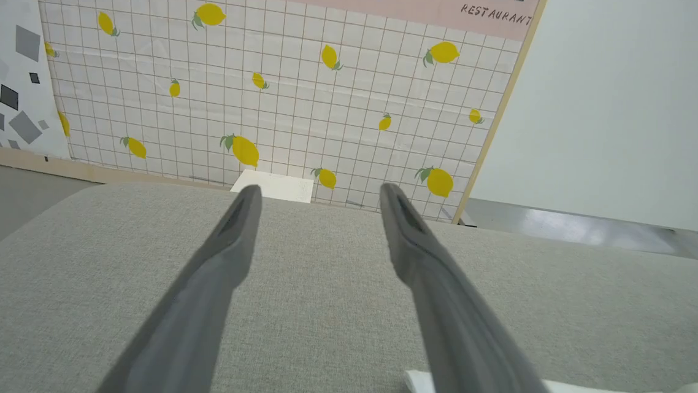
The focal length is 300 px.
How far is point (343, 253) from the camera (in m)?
0.311
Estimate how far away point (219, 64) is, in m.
0.788
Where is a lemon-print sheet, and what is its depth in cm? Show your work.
Location: (237, 81)
Edges: (50, 60), (488, 131)
Span in the image = sqrt((488 - 50)^2 + (131 - 60)^2) = 444 px
Physical span: about 121.1 cm
Depth = focal length * physical span / span in the image = 300 * 121.1 / 444 = 81.8 cm
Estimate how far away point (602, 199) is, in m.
1.051
